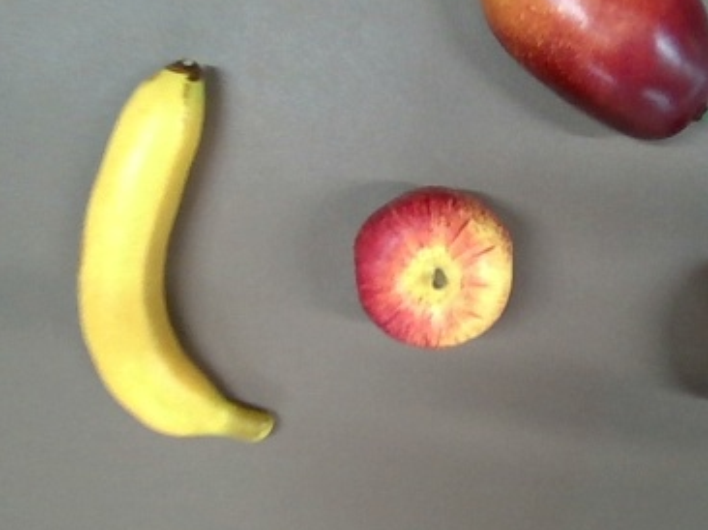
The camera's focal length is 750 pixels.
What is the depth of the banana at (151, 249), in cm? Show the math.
Physical size ≈ 16.5 cm
Edge pixels: (122, 108), (190, 436)
Size in the image = √((190 - 122)² + (436 - 108)²) = 335 px
Depth = focal length × physical size / size in the image = 750 × 16.5 / 335 = 36.9 cm
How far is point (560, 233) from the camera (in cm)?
37.3
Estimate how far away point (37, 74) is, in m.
0.371
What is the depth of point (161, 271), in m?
0.377
